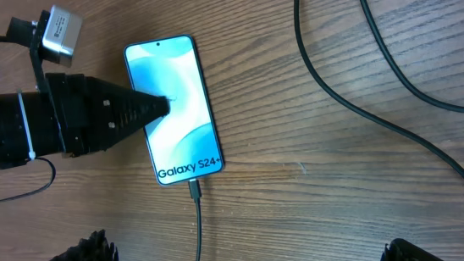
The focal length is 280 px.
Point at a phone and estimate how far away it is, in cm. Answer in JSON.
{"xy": [162, 59], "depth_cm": 30.4}
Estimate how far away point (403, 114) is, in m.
0.24
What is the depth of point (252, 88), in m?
0.29
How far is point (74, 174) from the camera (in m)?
0.46
